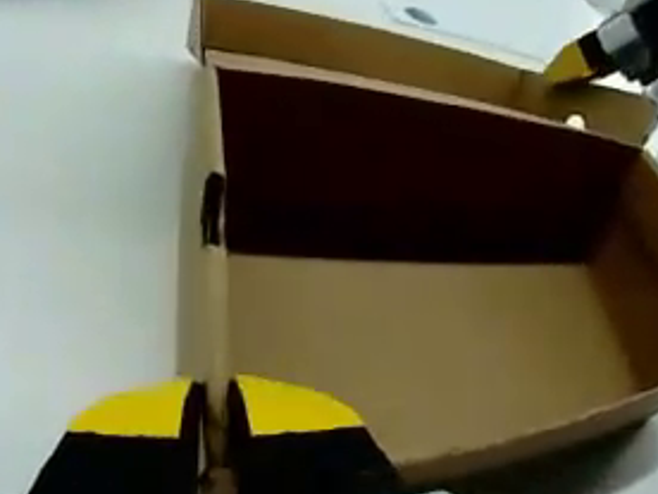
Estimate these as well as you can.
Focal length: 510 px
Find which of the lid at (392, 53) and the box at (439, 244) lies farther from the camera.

The lid is the farther one.

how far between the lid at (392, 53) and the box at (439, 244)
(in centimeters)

I'd say 17.1 centimeters.

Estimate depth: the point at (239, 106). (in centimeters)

It's 19.8 centimeters away.

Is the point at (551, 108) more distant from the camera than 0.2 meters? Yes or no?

Yes.

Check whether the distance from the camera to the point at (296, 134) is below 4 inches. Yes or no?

No.

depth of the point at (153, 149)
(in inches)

Roughly 10.9 inches.

